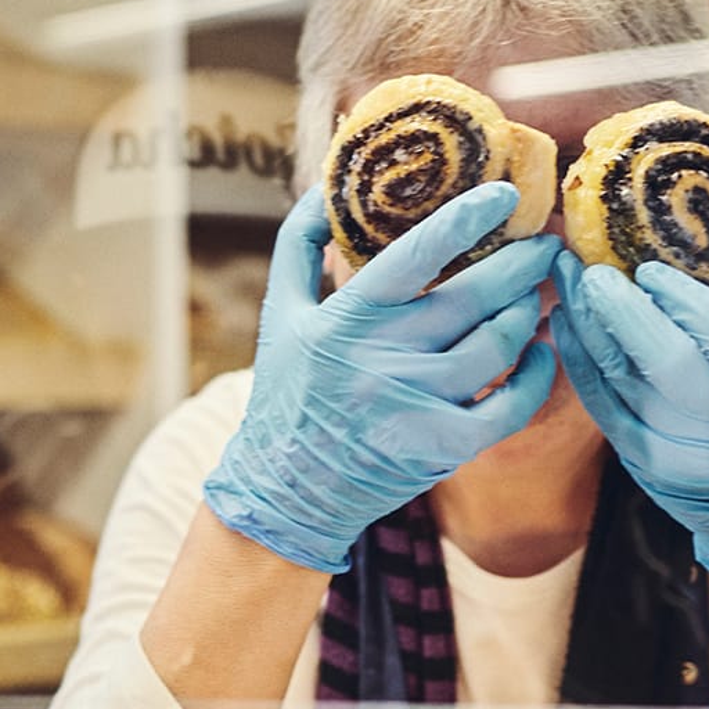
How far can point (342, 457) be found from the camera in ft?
2.49

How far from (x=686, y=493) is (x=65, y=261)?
505 millimetres

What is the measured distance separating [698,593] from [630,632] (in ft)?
0.15

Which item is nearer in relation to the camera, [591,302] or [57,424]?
[591,302]

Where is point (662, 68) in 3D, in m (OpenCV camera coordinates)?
(0.16, -0.15, 0.74)

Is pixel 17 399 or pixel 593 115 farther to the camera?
pixel 17 399

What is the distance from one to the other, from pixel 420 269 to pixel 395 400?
8 centimetres

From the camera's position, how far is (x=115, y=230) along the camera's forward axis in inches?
38.3

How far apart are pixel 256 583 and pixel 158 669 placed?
8cm

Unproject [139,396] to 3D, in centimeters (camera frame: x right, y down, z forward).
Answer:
(-15, 3, 97)

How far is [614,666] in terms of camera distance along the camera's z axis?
820 millimetres

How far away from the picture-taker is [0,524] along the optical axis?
103cm

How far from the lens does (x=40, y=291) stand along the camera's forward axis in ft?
3.55

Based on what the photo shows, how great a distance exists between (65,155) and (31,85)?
8cm

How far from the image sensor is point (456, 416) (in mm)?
731

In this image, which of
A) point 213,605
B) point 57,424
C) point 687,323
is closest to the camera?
point 687,323

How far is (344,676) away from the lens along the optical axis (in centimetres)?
86

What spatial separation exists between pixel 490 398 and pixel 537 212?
0.10 m

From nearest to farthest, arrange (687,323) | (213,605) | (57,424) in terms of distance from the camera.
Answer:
(687,323)
(213,605)
(57,424)

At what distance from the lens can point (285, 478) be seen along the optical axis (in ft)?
2.55

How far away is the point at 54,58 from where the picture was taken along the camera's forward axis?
108 centimetres

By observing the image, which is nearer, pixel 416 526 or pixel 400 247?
pixel 400 247

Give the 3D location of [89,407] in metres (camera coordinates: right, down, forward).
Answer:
(-0.19, 0.04, 1.03)
